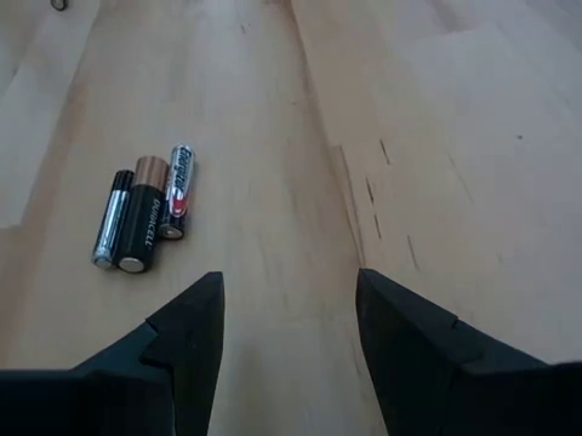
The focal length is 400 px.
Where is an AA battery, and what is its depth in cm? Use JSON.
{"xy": [147, 193], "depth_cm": 15.2}
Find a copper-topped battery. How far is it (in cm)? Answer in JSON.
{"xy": [152, 168], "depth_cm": 16.0}
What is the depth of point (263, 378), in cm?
11.4
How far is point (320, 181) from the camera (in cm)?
15.4
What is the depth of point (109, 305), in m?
0.139
